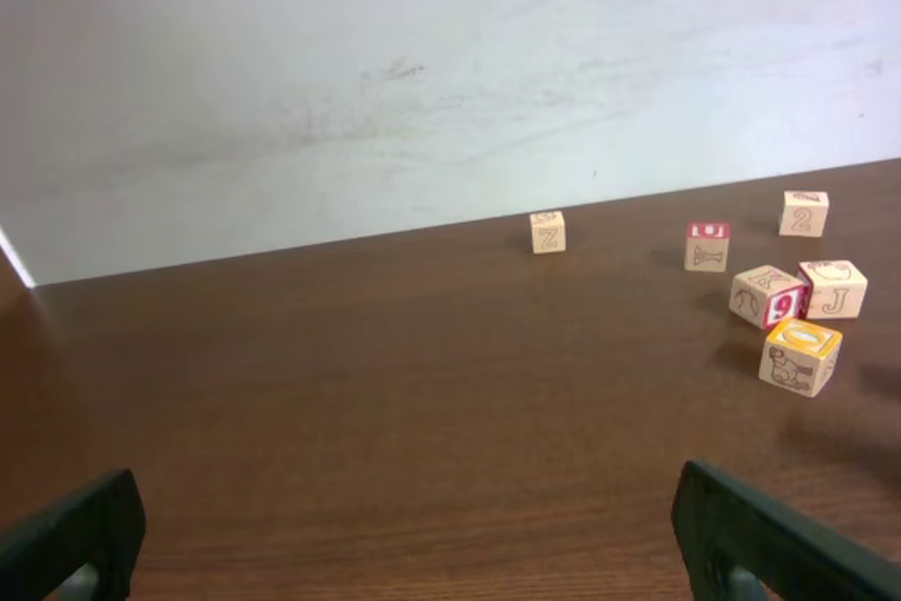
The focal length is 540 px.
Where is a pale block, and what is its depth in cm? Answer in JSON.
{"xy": [801, 349], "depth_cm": 30.7}
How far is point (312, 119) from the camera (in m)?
0.575
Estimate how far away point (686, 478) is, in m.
0.093
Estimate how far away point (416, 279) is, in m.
0.517
